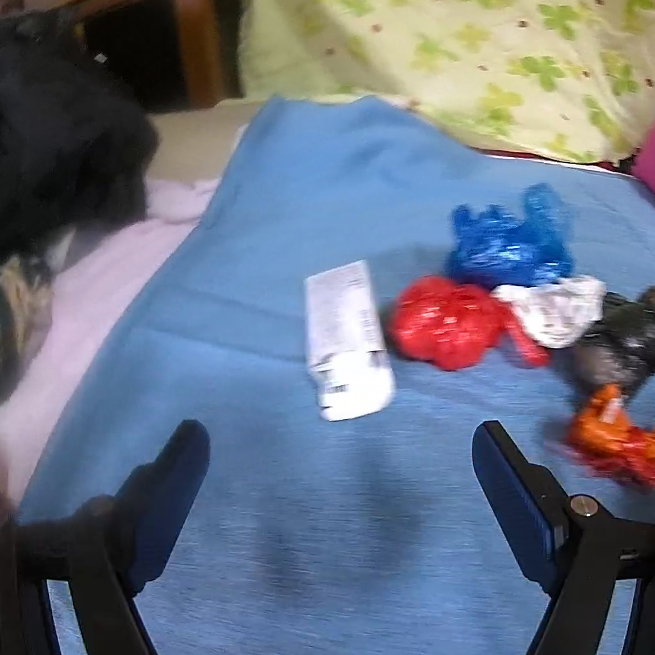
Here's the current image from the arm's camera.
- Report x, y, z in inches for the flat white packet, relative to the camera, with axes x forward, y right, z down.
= 9.2, 0.3, 0.5
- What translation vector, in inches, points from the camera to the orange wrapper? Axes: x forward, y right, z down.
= 6.8, 6.4, 2.8
